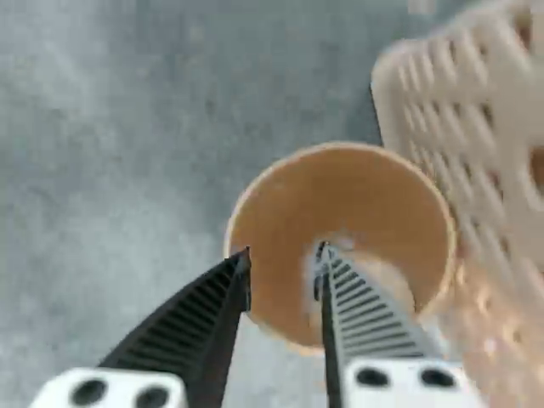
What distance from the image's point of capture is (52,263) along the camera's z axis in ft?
0.722

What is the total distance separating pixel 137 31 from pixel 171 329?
0.148m

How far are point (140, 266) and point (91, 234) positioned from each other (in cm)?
3.2

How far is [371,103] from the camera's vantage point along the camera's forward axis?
0.183m

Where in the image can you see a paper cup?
(358, 205)

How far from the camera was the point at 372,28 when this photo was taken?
0.571ft

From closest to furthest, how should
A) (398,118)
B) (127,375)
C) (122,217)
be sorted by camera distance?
1. (127,375)
2. (398,118)
3. (122,217)

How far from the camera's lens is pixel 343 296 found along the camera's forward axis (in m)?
0.105

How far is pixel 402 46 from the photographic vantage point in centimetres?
17.3

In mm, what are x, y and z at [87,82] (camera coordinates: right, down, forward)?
(-91, -60, 191)

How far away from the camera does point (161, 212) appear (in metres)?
0.206

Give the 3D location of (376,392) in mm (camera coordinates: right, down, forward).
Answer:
(19, 35, 71)

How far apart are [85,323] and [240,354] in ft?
0.309

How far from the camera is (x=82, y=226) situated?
0.212 metres

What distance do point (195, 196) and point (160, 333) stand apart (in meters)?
0.116

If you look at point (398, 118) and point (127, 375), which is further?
point (398, 118)

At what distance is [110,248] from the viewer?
214mm

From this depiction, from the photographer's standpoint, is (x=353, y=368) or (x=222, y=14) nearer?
(x=353, y=368)
